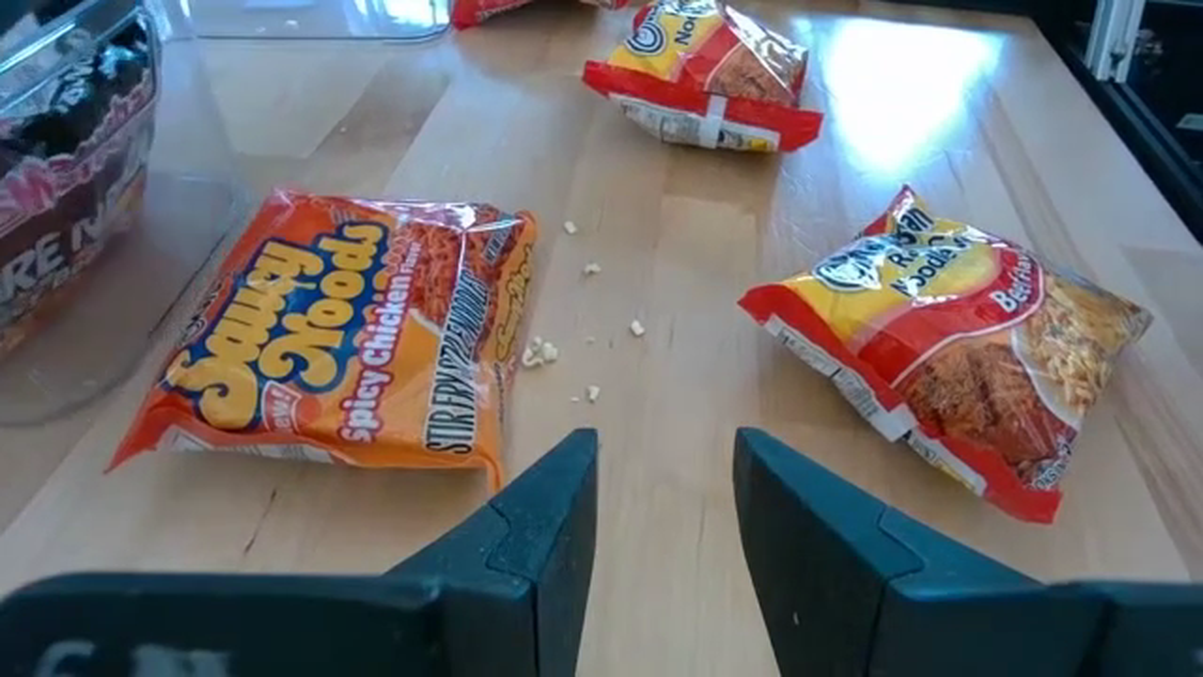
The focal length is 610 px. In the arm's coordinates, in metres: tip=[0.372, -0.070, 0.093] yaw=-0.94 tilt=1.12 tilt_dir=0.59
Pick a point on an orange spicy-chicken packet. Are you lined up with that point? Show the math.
Orange spicy-chicken packet: at (348, 339)
Spot straight below the gripper: (613, 634)
Error right in the picture ≈ -0.089 m
Error up in the picture ≈ 0.072 m
Picture right, in the arm's axes = (cos(yaw), sin(yaw)) = (cos(-0.94), sin(-0.94)) = (0.590, -0.808)
Picture up, in the arm's axes = (-sin(yaw), cos(yaw)) = (0.808, 0.590)
Move = error right · picture right + error up · picture up = -0.089 · (0.590, -0.808) + 0.072 · (0.808, 0.590) = (0.006, 0.114) m
Target = tip + move = (0.372, -0.070) + (0.006, 0.114) = (0.378, 0.044) m
Distance to move = √(0.006² + 0.114²) = 0.114 m
Lined up (within 0.02 m)? 0.114 ≥ 0.02, so no
